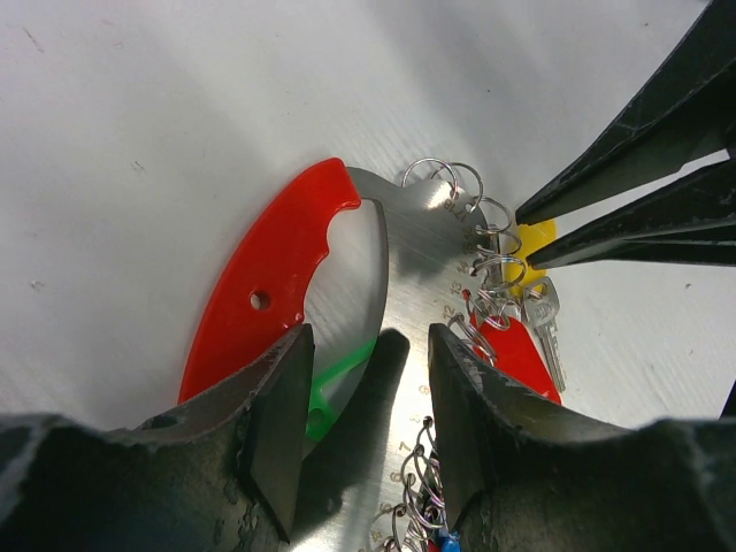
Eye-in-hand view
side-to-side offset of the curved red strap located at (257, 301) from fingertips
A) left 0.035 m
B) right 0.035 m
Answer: A)
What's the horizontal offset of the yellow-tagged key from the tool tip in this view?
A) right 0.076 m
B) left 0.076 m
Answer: A)
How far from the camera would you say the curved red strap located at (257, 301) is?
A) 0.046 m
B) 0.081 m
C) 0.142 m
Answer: C)
